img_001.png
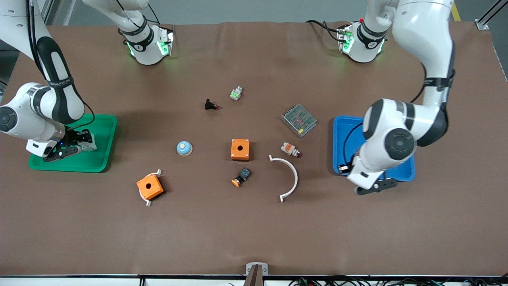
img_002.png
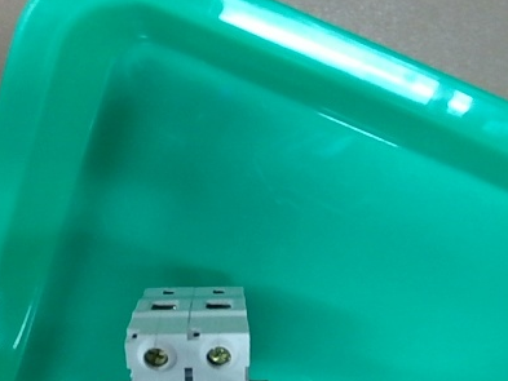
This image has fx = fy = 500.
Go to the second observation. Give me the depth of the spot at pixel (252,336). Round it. 8 inches.
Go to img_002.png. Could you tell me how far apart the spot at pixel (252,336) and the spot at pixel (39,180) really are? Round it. About 4 inches.
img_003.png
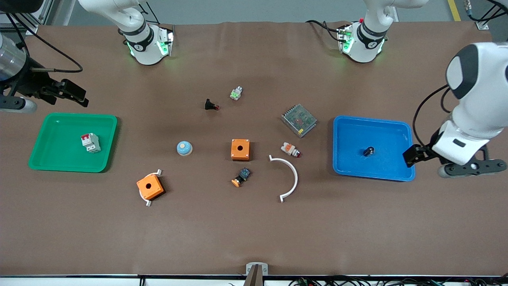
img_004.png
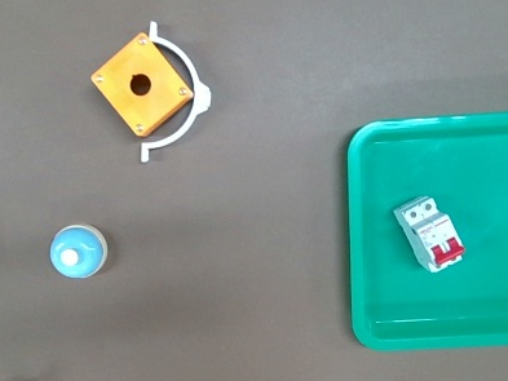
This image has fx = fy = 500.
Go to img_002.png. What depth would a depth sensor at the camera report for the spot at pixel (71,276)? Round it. It's about 8 inches away.
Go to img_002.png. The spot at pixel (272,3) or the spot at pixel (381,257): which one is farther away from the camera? That would be the spot at pixel (381,257).
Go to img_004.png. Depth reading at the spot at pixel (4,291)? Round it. Roughly 23 inches.
